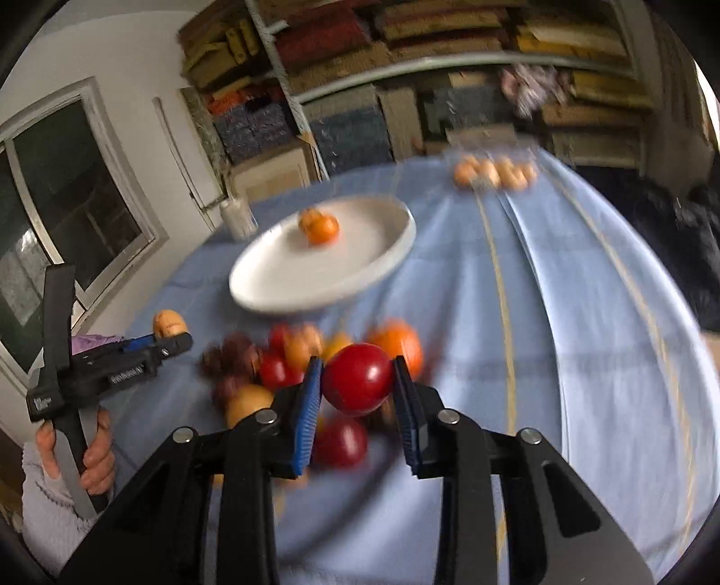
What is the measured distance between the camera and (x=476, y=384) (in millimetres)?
182

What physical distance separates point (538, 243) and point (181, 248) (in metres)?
1.589

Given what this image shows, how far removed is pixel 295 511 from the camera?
0.145 metres

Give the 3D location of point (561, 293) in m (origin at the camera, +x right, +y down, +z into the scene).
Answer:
(0.194, -0.003, 0.208)

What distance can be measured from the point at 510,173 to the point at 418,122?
101.6cm

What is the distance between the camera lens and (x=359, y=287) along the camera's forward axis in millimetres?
273

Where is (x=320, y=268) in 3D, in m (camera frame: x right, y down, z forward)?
(-0.046, -0.036, 0.356)

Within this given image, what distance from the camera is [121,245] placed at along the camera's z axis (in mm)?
1065

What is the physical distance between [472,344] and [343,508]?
158 mm

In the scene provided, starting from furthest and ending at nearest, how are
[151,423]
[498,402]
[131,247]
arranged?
1. [131,247]
2. [151,423]
3. [498,402]

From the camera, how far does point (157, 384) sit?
0.954 feet

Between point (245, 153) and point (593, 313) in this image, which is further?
point (245, 153)

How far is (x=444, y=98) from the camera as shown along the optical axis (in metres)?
0.995

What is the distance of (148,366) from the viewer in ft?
0.516

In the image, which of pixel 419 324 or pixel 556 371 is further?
pixel 419 324

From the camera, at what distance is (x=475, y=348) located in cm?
20.5

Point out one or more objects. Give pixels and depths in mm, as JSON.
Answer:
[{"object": "glossy red round fruit", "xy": [358, 378], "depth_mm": 103}, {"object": "pale blue striped tablecloth", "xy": [540, 315], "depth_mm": 202}]

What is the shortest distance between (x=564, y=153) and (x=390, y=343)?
4.430 ft
